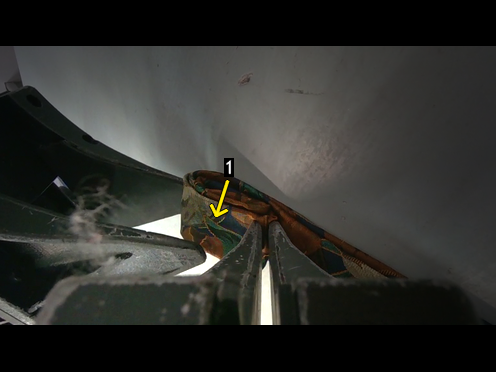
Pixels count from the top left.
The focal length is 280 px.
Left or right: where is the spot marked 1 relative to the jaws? left
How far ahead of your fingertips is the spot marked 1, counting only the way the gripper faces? 0.7 cm
